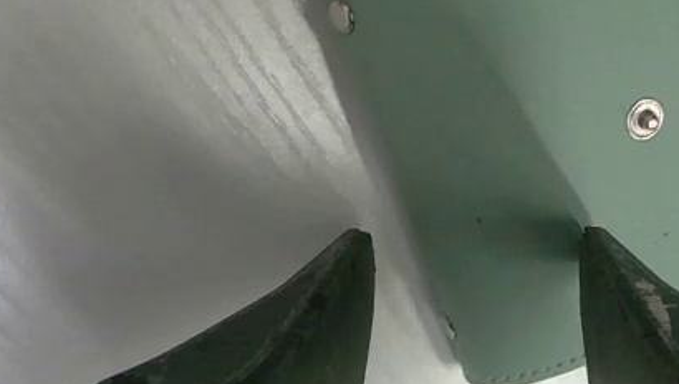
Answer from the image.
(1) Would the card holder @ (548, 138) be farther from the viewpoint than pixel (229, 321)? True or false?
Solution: True
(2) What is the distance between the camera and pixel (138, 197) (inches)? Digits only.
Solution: 5.4
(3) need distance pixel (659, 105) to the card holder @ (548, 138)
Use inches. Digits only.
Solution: 1.0
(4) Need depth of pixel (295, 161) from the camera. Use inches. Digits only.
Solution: 5.8
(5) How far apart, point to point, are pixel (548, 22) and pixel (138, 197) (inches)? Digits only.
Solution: 3.2
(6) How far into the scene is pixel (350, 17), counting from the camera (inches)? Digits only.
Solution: 5.2
